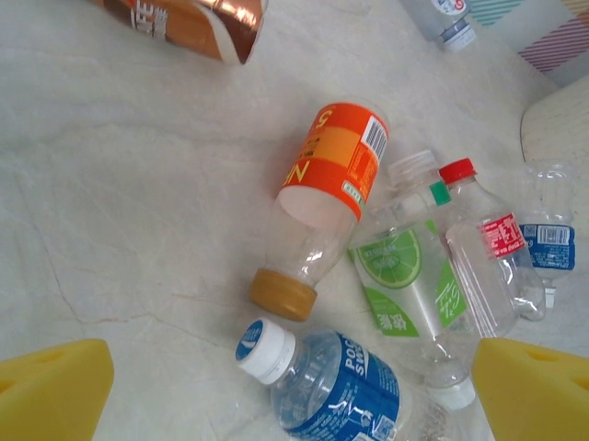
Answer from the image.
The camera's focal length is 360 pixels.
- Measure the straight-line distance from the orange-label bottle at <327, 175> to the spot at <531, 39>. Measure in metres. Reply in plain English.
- A straight line from the orange-label bottle at <327, 175> to the spot at <531, 39> would be 0.567 metres long.
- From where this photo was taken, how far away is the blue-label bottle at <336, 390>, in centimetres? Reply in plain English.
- Measured from the camera, the blue-label bottle at <336, 390> is 18.4 centimetres away.
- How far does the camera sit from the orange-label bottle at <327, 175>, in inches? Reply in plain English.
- Measured from the camera, the orange-label bottle at <327, 175> is 8.9 inches away.
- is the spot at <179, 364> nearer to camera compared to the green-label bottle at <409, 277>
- yes
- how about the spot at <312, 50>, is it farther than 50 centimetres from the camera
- no
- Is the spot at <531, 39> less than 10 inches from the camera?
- no
